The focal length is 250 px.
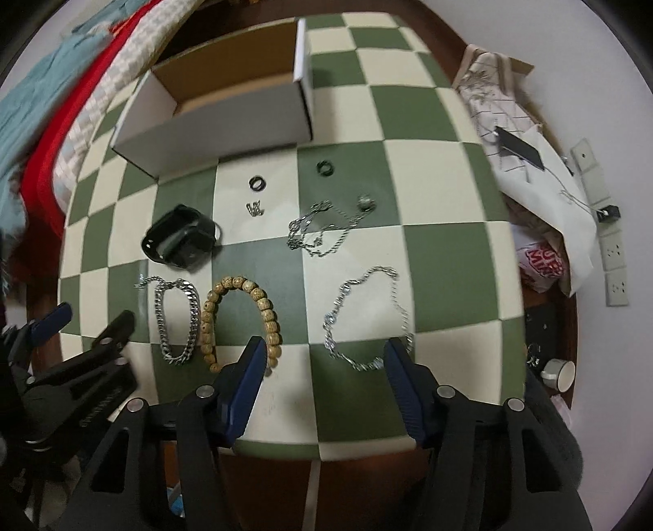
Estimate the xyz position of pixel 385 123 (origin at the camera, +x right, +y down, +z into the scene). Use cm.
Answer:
(5.3, -13.7, 19.0)

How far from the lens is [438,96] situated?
7.48 inches

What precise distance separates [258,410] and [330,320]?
0.091 metres

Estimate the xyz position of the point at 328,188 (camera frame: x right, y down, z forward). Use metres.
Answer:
(0.003, -0.069, 0.186)

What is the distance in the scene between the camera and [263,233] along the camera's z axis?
0.186 metres

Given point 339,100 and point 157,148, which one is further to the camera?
point 339,100

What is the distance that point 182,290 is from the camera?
18.7 cm

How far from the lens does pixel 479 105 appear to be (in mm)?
423

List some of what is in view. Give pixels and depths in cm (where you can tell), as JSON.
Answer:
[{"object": "silver ring", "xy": [365, 202]}, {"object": "open white cardboard box", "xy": [220, 102], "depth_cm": 13.2}, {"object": "cup", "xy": [559, 374]}, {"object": "tangled chain", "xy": [323, 231]}, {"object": "bead bracelet", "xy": [241, 319]}, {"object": "thin silver bracelet", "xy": [367, 315]}]

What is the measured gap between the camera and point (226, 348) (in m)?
0.177

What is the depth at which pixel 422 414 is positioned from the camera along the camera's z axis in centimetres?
6.7

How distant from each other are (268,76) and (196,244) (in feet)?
0.673

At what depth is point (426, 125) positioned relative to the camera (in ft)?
0.611

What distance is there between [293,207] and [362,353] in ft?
0.389

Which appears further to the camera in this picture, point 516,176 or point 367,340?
point 516,176

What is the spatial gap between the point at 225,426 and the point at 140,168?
0.809 feet

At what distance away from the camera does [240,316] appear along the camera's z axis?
0.590ft
